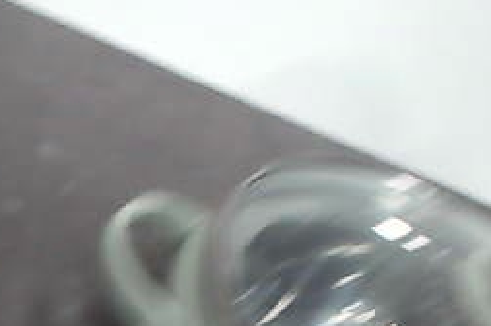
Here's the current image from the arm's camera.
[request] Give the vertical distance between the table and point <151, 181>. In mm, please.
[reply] 0 millimeters
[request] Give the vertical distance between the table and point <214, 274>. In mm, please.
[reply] 134 millimeters
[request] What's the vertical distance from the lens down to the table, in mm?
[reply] 303 millimeters
